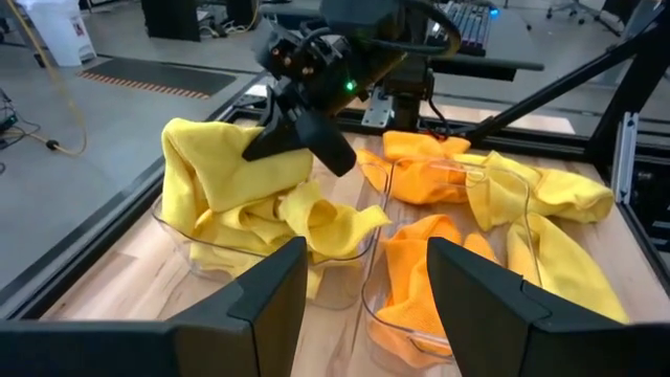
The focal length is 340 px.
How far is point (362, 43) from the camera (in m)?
0.305
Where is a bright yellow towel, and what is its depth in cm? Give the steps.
Location: (568, 197)
Opposite edges: (467, 192), (596, 183)
Size in pixels = sqrt((596 - 467)^2 + (192 - 183)^2) = 129 px
Physical size ≈ 19.1 cm
Distance = focal length * physical size / size in pixels = 340 * 19.1 / 129 = 50.3 cm
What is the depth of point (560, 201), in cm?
47.8
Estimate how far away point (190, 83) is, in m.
3.060
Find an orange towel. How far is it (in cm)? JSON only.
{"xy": [429, 182], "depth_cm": 52.1}
